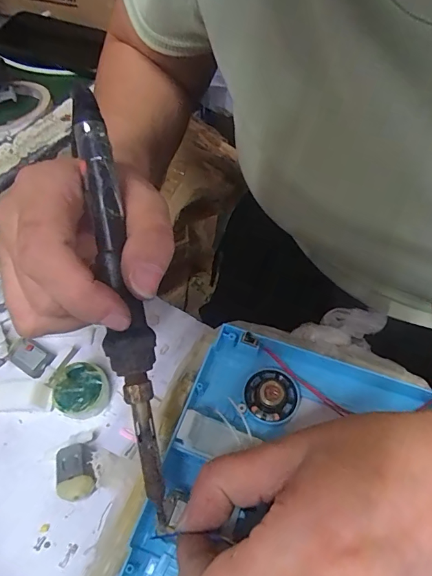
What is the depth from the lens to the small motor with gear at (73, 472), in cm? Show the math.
Edges: (76, 443), (76, 501)
Real size parallel to the image plane ≈ 3.3 cm
Apparent size = 501 - 443 = 58 px
Focal length ≈ 410 px
Depth = focal length · real size / apparent size = 410 · 3.3 / 58 = 23.3 cm
